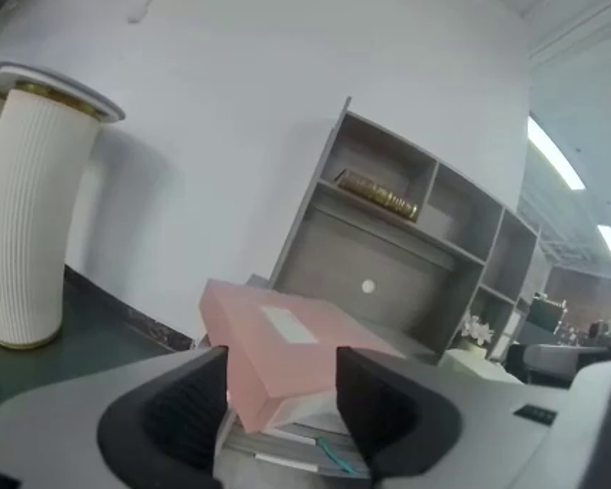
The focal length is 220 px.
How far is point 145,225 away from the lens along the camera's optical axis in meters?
0.67

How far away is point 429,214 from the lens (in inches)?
28.18

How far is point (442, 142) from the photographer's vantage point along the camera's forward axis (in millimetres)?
703

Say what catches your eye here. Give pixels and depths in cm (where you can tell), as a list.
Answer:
- white ribbed pedestal (36, 217)
- brown book (377, 192): 53.5 cm
- pink flat box (283, 346): 24.4 cm

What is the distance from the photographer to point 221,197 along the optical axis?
2.215 ft

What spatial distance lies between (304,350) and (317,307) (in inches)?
8.05

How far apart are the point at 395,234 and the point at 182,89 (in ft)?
3.03

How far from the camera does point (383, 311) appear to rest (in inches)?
29.07

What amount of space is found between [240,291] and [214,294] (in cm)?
5.8

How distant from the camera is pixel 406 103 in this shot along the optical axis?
2.239 ft

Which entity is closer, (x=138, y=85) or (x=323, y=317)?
(x=323, y=317)

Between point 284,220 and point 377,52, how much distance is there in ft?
2.45

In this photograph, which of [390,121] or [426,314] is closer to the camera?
[390,121]

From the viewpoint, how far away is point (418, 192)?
2.046 ft

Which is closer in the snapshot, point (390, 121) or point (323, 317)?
point (323, 317)

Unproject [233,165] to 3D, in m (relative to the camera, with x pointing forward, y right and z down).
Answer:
(0.667, -0.236, -0.264)

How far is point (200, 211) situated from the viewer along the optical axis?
67.5 cm

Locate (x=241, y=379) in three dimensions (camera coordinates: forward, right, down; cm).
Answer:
(19.0, -6.2, 13.6)
